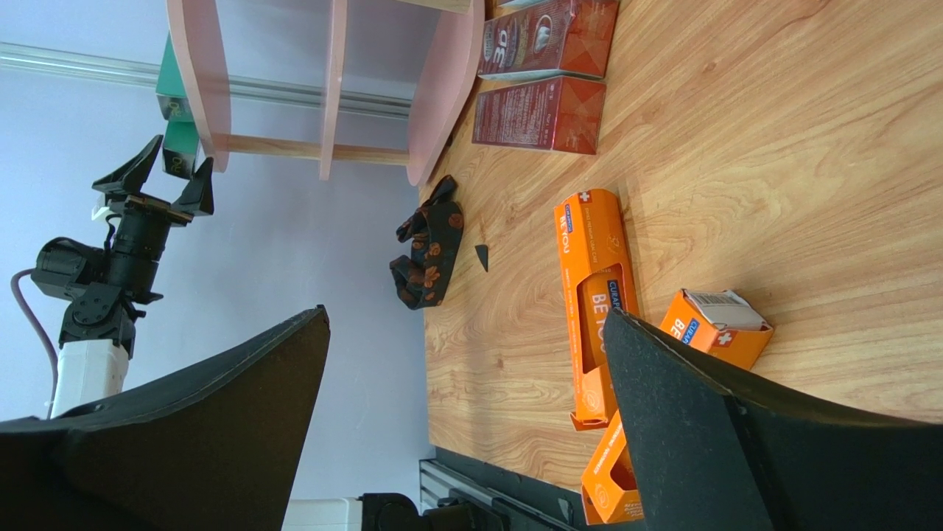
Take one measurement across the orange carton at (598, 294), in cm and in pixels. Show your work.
Actual span ≈ 15.8 cm
Endpoints: (590, 190), (609, 421)
Span in pixels = √((609 - 590)² + (421 - 190)²) = 232 px
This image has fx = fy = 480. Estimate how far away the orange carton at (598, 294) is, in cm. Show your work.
Distance from the camera = focal length · actual span / span in pixels = 480 · 15.8 / 232 = 32.7 cm
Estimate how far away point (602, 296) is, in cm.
32.9
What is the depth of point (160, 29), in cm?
80.2
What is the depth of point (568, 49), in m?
0.35
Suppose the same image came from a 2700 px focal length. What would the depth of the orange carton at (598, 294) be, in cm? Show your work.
Distance from the camera = focal length · actual span / span in pixels = 2700 · 15.8 / 232 = 183.9 cm
